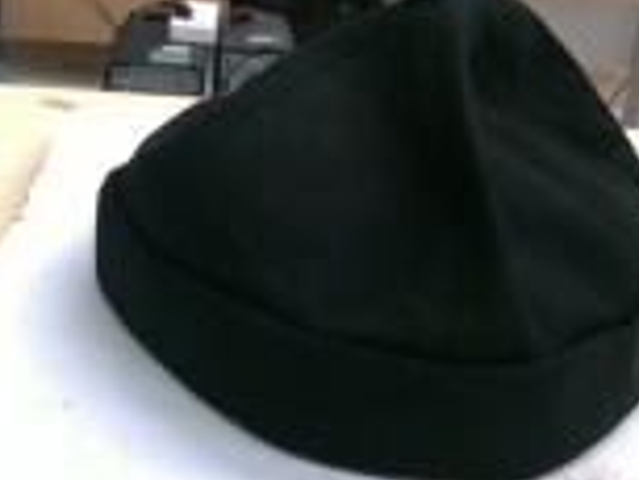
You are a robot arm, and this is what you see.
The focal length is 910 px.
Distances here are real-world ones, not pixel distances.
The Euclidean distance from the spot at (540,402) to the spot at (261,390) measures 0.070 meters.
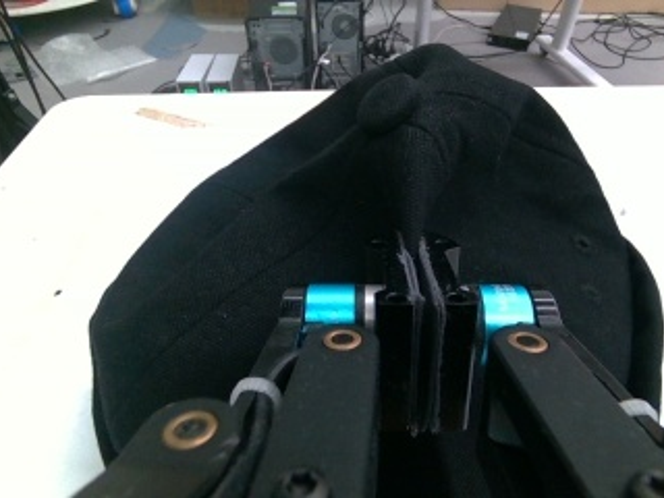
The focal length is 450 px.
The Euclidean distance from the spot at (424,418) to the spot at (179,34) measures 2.381 meters.
